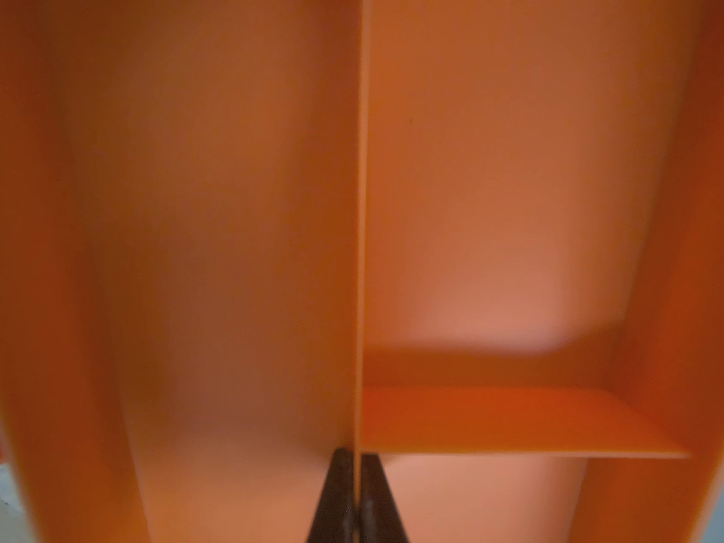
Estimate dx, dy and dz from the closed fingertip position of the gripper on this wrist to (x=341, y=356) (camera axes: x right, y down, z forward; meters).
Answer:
(-0.001, -0.027, 0.006)

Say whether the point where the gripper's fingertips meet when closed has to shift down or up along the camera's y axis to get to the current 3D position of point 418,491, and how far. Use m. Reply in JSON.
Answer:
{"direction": "down", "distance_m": 0.025}

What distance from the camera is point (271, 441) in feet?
0.355

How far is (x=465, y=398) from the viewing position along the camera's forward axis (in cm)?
9.9

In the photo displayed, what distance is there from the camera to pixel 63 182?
0.240ft

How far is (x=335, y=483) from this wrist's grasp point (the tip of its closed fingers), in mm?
20

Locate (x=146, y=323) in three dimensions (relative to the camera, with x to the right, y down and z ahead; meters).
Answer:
(-0.071, 0.016, 0.094)

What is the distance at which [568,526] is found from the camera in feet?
0.403

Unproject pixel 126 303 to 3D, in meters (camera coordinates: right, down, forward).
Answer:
(-0.075, 0.010, 0.091)

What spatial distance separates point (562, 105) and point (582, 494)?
0.126 meters

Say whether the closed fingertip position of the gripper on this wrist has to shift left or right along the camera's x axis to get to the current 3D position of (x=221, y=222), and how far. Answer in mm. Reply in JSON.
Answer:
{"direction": "left", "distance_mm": 34}

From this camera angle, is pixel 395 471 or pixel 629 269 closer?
pixel 629 269

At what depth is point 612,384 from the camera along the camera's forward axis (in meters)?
0.097

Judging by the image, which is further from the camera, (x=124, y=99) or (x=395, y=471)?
(x=395, y=471)

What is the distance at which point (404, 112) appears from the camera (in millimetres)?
77

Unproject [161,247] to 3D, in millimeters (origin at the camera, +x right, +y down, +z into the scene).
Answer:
(-59, -6, 86)

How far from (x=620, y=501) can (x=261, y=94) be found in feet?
0.511

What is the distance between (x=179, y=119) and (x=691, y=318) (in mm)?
133

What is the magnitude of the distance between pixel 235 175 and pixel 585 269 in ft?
0.325

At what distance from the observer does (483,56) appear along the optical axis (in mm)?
75

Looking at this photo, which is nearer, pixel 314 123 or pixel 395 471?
pixel 314 123

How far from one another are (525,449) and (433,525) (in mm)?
66

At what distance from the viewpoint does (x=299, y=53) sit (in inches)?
2.79

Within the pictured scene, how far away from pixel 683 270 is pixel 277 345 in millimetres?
111

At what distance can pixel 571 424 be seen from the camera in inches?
3.47
